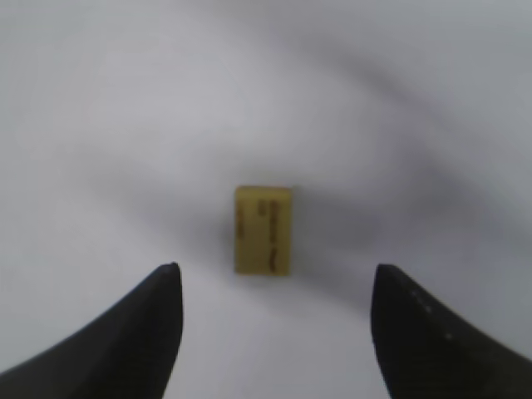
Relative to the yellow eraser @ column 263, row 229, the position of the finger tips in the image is lower.
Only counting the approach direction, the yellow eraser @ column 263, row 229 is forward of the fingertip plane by 3.2 centimeters.
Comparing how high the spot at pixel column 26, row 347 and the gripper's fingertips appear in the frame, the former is lower.
